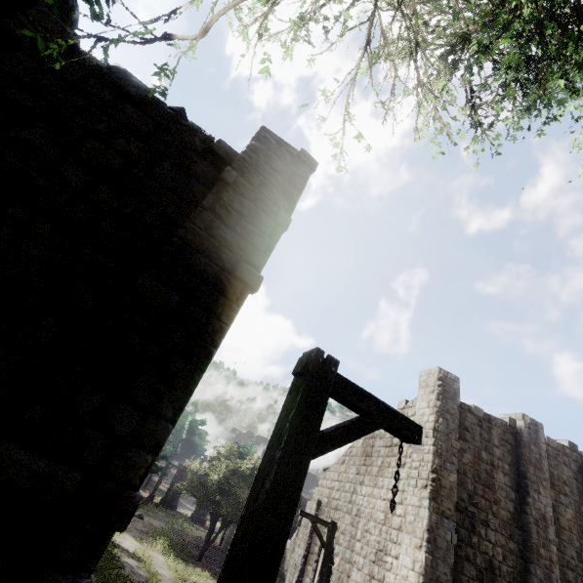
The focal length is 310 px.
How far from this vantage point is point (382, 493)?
50.2ft

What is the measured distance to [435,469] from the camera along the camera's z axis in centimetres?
1300

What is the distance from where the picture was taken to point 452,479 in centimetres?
1307

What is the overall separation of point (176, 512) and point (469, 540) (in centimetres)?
4064

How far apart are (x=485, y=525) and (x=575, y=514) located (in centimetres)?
548

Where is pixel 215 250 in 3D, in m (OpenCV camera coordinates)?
(-1.10, -0.60, 4.44)

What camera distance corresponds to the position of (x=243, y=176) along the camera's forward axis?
16.9 feet

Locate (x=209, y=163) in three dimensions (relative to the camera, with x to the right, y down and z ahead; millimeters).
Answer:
(-1434, -2234, 5341)

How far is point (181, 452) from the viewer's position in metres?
62.7

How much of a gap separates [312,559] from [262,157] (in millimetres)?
21199

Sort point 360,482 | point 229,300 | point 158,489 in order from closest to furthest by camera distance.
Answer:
1. point 229,300
2. point 360,482
3. point 158,489

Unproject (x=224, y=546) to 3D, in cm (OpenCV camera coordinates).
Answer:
(-692, 2571, 3211)

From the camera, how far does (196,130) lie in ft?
17.6

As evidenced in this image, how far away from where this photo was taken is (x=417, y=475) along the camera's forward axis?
13.4 metres

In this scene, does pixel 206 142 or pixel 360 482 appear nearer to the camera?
pixel 206 142

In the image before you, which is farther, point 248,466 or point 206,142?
point 248,466

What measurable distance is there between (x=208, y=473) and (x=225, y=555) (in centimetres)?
1097

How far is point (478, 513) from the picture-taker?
13245mm

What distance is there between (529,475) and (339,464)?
986 cm

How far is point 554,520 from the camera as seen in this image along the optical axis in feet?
47.0

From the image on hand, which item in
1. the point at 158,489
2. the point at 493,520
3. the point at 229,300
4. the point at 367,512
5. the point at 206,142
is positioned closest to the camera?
the point at 229,300

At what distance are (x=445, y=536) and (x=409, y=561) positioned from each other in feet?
5.32
